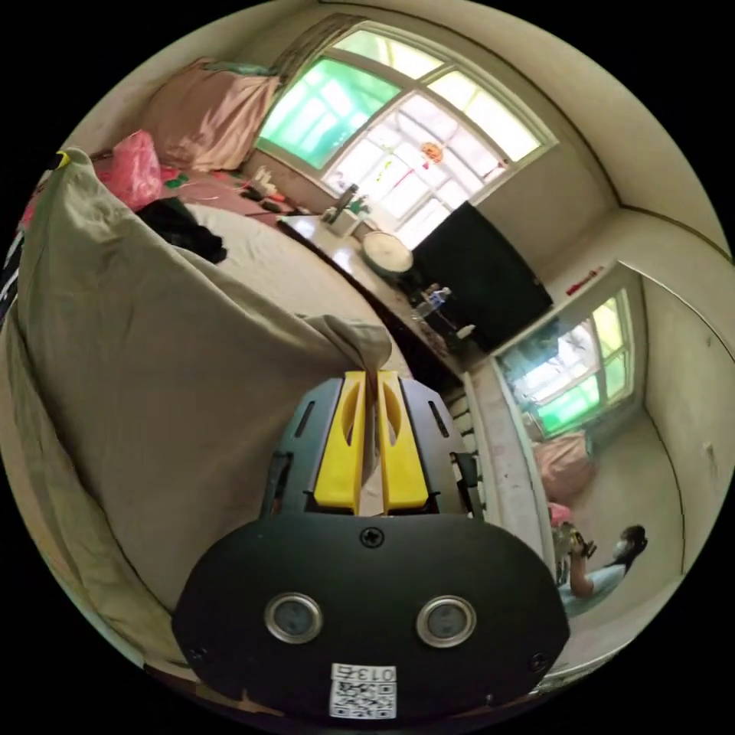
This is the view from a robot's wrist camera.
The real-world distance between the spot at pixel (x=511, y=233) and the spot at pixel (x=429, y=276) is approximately 71 cm.
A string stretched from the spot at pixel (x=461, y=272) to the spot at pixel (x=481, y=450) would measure 107 cm.
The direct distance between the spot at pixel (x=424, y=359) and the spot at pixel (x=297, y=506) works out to 119 cm.
